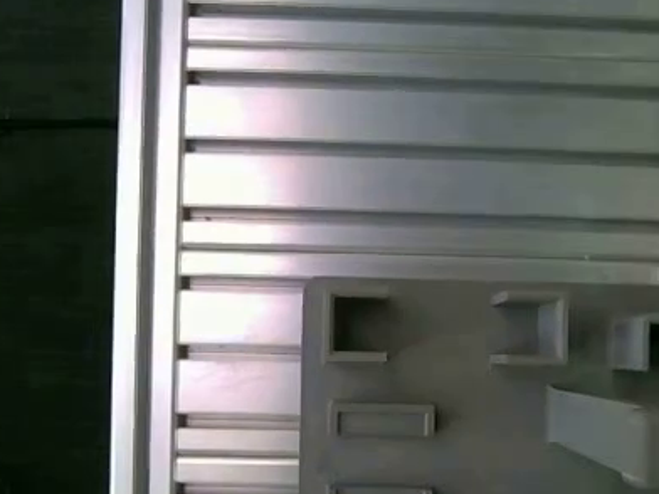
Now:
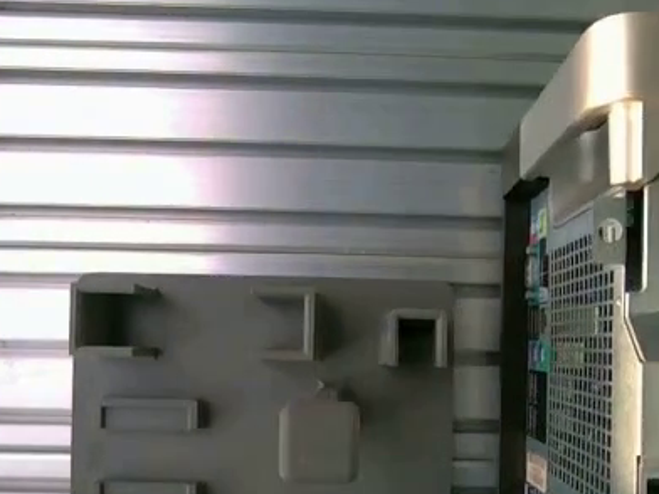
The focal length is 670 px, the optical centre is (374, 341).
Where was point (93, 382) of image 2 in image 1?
[323, 387]
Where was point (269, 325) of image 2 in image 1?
[500, 329]
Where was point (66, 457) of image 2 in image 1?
[292, 463]
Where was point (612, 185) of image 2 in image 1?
out of view
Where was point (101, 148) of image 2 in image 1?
[325, 151]
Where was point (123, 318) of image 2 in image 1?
[352, 322]
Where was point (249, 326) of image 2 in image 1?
[479, 331]
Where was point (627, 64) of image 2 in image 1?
out of view
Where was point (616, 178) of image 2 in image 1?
out of view
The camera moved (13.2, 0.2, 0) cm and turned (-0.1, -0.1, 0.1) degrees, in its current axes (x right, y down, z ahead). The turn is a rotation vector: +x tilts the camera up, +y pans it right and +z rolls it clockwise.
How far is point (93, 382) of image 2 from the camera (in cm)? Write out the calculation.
In image 1: (323, 387)
Lens distortion: small
With the camera's turn undone = (323, 387) rotated by (0.1, 0.1, -0.1) degrees = (324, 386)
Parallax in x = 324 - 93 = 231 px
Pixels from centre = 324 - 374 = -50 px
Depth = (focal length · move right - pixels from centre · move ahead) / parallax = (670 · 13.2 - (-50) · 0) / 231 = (8844 - 0) / 231 = 8844 / 231 = 38.3 cm
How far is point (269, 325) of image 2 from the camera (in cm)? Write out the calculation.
In image 1: (500, 329)
Lens distortion: small
With the camera's turn undone = (500, 329) rotated by (0.1, 0.1, -0.1) degrees = (501, 328)
Parallax in x = 501 - 269 = 232 px
Pixels from centre = 501 - 374 = 127 px
Depth = (focal length · move right - pixels from centre · move ahead) / parallax = (670 · 13.2 - 127 · 0) / 232 = (8844 - 0) / 232 = 8844 / 232 = 38.1 cm
